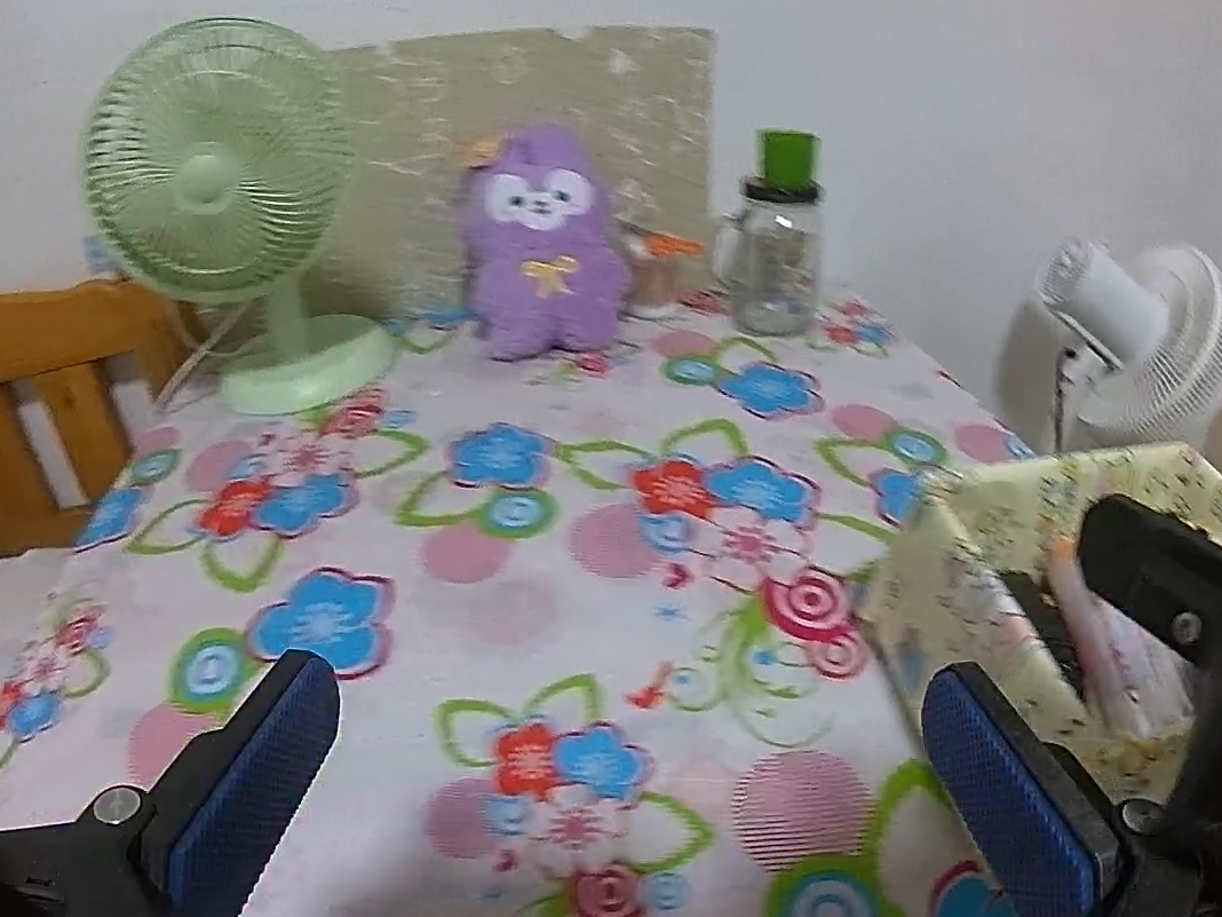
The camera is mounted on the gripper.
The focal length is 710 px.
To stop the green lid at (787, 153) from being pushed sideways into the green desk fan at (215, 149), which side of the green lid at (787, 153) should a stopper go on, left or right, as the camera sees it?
left
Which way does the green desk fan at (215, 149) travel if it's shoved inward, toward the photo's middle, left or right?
right
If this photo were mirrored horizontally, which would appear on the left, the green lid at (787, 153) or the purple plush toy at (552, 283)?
the green lid
